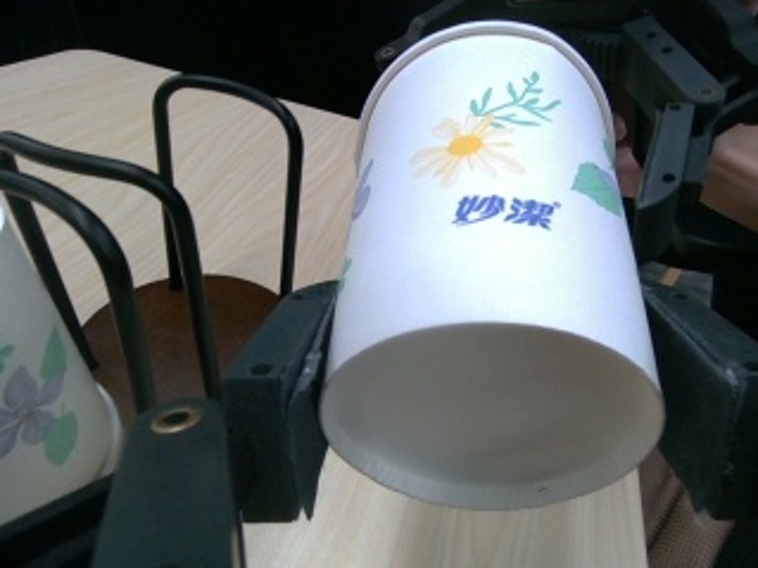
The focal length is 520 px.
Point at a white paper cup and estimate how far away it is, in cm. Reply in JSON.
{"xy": [493, 402], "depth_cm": 7.3}
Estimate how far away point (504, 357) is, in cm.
6.6
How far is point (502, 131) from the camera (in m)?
0.082
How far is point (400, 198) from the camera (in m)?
0.080
